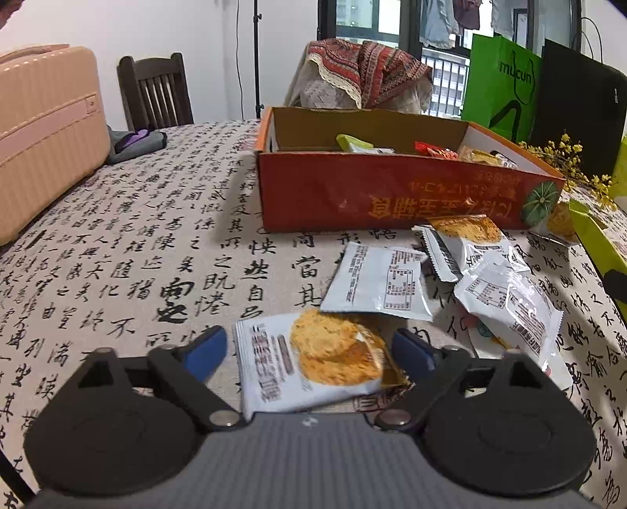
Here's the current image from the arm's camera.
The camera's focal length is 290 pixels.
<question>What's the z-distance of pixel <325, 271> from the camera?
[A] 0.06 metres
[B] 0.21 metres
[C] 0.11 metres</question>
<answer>B</answer>
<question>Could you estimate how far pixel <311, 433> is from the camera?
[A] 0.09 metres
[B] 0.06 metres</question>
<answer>B</answer>
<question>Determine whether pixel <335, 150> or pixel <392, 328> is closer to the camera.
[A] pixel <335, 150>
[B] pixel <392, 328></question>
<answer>B</answer>
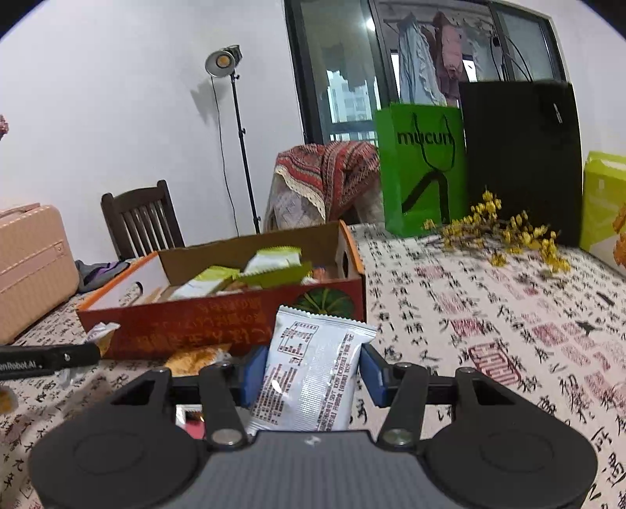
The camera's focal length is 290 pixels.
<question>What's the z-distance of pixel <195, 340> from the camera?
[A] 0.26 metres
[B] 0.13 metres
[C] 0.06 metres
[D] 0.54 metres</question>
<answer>A</answer>
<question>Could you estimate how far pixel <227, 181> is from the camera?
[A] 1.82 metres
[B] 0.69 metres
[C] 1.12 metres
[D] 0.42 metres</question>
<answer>A</answer>
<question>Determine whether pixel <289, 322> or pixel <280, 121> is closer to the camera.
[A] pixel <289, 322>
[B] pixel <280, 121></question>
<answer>A</answer>
